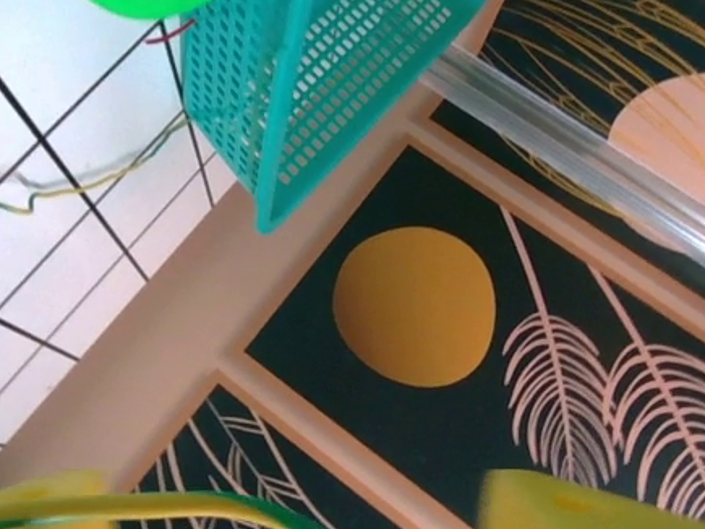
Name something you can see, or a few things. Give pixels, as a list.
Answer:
- green-and-yellow cable [211,510]

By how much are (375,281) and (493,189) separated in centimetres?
17.9

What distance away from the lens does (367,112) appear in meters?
0.53

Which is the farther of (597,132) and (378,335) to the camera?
(597,132)

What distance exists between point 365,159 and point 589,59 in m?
0.25

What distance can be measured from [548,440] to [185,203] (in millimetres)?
441

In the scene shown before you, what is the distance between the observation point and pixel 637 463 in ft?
2.27

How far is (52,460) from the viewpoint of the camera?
613 millimetres

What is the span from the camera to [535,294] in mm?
730

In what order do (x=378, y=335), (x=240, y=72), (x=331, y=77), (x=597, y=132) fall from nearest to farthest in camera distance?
(x=240, y=72), (x=331, y=77), (x=378, y=335), (x=597, y=132)

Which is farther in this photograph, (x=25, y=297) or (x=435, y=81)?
(x=435, y=81)

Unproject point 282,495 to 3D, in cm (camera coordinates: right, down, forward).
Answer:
(-7.0, 23.1, 63.7)

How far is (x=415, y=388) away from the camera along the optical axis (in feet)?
2.25

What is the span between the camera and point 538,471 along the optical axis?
67.7 centimetres

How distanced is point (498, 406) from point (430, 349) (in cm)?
9.1

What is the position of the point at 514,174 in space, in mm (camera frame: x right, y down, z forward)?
(187, -104, 767)

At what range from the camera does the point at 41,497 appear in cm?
7.7

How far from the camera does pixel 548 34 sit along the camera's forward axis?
671 millimetres
